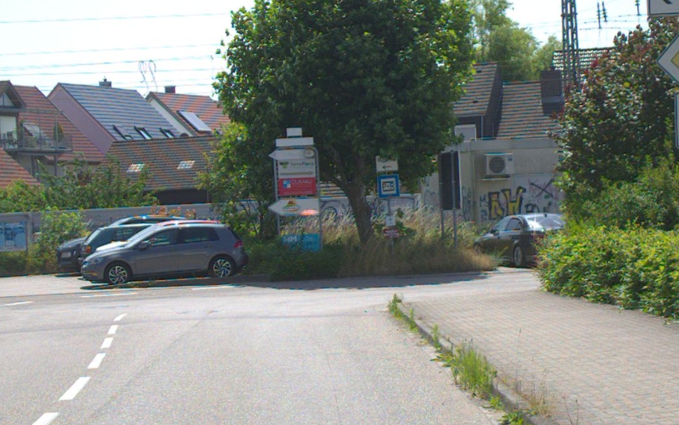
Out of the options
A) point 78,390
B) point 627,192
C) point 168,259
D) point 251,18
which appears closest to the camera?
point 78,390

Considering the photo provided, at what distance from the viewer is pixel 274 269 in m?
54.8

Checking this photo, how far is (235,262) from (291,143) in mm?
4692

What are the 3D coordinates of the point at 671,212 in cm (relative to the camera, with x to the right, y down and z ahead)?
(523, 1, 3394)

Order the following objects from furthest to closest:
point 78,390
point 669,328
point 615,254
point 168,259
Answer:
point 168,259 → point 615,254 → point 669,328 → point 78,390

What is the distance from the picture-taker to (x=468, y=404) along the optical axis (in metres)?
17.7

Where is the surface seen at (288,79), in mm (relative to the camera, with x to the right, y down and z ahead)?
(-1325, -3402, 55616)

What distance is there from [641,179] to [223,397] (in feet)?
56.8

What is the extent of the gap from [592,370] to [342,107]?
3795cm

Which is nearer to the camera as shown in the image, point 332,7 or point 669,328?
point 669,328

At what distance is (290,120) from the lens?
55801mm

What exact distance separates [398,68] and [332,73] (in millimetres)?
1915

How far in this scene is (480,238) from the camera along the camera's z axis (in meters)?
56.8

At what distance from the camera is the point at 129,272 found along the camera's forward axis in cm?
5383

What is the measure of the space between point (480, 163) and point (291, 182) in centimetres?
903

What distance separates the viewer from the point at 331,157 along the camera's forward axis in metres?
55.8

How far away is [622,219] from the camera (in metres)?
35.1

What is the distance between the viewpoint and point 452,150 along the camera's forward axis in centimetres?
5655

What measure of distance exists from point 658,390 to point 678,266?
10812 mm

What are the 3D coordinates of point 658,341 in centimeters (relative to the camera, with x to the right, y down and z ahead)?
(327, 132, 2201)

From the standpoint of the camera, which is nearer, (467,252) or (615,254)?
(615,254)

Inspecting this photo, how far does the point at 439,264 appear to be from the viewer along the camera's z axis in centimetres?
5555

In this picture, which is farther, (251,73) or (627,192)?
(251,73)
